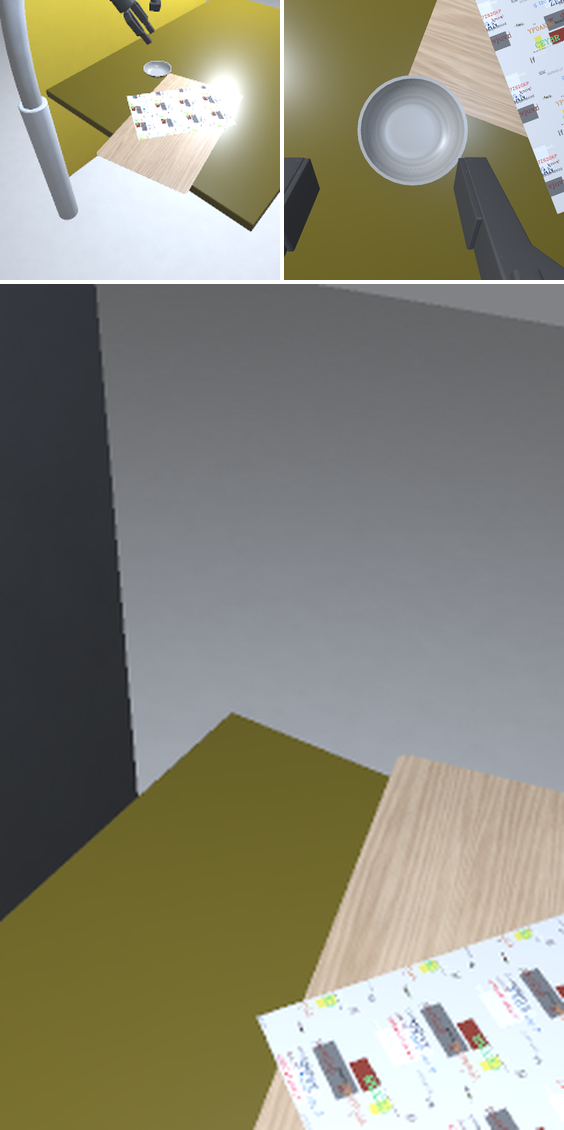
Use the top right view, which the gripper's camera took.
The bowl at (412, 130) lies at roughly 23 cm from the camera.
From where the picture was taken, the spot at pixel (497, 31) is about 23 cm away.
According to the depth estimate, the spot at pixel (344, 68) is 23 cm from the camera.
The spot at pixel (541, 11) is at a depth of 24 cm.
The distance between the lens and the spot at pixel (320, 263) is 22 cm.
